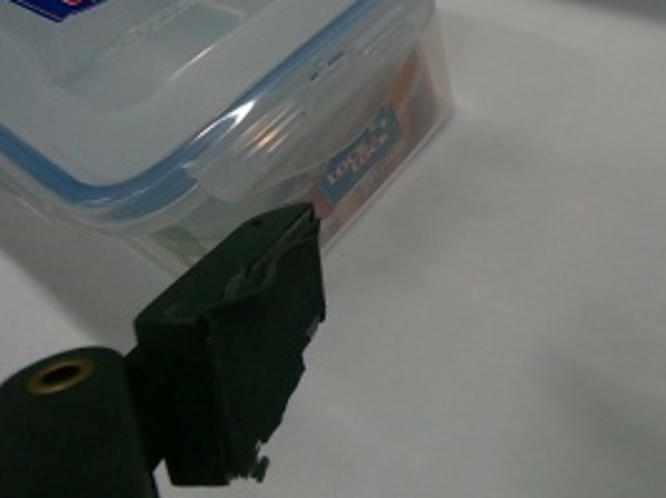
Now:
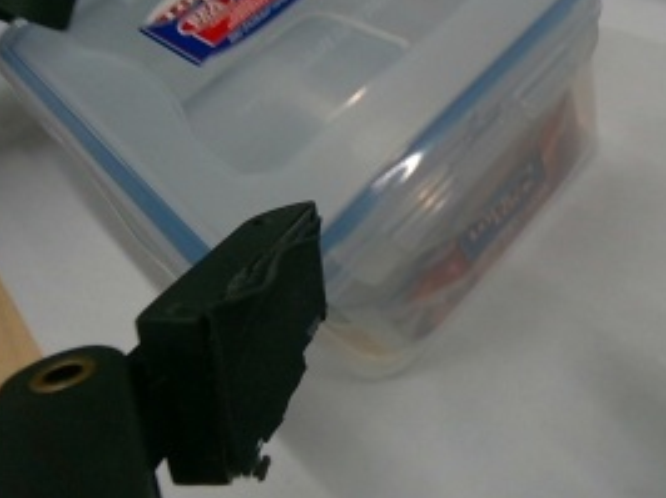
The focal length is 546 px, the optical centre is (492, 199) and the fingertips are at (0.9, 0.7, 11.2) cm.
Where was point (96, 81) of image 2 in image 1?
out of view
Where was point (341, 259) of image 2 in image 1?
[193, 173]
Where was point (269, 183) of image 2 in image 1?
[127, 118]
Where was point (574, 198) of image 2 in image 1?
[435, 159]
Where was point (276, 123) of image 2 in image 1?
[136, 70]
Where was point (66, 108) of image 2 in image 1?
out of view
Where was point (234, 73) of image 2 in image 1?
[95, 29]
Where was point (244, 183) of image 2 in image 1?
[103, 120]
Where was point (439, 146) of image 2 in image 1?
[285, 81]
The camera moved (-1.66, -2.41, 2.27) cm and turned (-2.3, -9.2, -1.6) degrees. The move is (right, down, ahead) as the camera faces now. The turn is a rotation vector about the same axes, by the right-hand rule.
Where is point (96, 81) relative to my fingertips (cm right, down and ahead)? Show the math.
Match in image 1: out of view, so can't triangulate
Estimated depth ≈ 15.9 cm
Right of the camera ≈ -11.7 cm
Down from the camera ≈ -3.5 cm
From the fingertips = (right, down, depth) - fingertips = (-11.7, -3.5, 15.9) - (0.9, 0.7, 11.2) = (-12.6, -4.2, 4.7) cm
Between the fingers? no
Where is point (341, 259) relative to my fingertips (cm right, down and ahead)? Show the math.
Match in image 1: (193, 173)
Lens distortion: small
With the camera's turn undone = (193, 173) rotated by (2.3, 9.2, 1.6) degrees = (299, 147)
Parallax in y = 147 - 259 = -112 px
Pixels from centre = 147 - 199 = -52 px
Depth = (focal length · move down - pixels from centre · move ahead) / parallax = (546 · (-2.41) - (-52) · 2.27) / (-112) = (-1315.86 - (-118.04)) / (-112) = -1197.82 / (-112) = 10.7 cm
Right of the camera = (x - centre x) · depth / focal length = (341 - 492) · 10.7 / 546 = -3.0 cm
Down from the camera = (y - centre y) · depth / focal length = (259 - 199) · 10.7 / 546 = 1.2 cm
From the fingertips = (right, down, depth) - fingertips = (-3.0, 1.2, 10.7) - (0.9, 0.7, 11.2) = (-3.9, 0.5, -0.5) cm
Between the fingers? maybe
